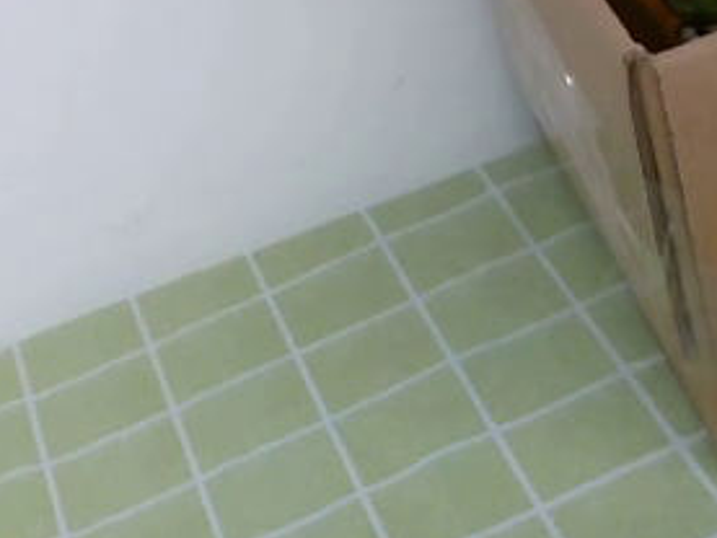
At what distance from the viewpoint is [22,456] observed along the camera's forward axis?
0.604 m

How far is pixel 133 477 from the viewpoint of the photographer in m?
0.576

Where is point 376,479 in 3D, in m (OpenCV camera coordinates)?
(0.006, 0.073, 0.537)

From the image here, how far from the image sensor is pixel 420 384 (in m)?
0.571

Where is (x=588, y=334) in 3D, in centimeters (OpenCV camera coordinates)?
(8.4, 2.4, 56.4)

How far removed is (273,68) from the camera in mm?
641

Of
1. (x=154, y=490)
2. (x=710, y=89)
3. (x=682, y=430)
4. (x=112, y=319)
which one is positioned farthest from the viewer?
(x=112, y=319)

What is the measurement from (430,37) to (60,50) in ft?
0.476

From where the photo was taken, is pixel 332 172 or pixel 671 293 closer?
pixel 671 293

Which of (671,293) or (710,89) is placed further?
(671,293)

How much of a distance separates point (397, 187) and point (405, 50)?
6.2 cm

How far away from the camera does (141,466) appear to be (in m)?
0.580

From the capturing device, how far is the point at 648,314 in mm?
534

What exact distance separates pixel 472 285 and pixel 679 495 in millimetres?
146

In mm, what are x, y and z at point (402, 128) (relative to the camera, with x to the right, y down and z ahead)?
(19, -59, 666)

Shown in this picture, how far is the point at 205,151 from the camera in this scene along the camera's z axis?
0.653m

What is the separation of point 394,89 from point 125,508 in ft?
0.686

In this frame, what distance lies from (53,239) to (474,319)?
18.5 cm

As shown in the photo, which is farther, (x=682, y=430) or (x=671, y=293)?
(x=682, y=430)

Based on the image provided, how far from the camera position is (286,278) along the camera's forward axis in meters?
0.647

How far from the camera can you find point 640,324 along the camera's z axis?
56.1 cm

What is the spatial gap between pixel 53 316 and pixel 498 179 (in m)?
0.198

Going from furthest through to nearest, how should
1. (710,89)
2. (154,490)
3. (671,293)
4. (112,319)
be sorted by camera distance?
(112,319)
(154,490)
(671,293)
(710,89)
